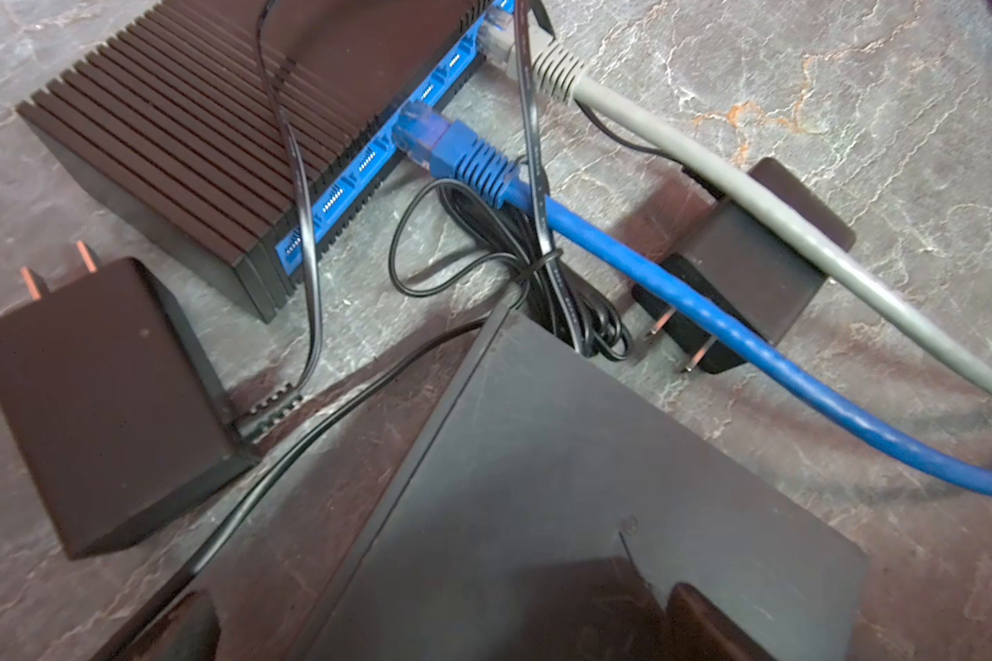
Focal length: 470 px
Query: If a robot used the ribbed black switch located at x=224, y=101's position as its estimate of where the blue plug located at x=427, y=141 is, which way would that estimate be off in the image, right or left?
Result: Left
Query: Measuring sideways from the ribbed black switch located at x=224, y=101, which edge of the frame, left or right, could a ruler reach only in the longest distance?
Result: Right
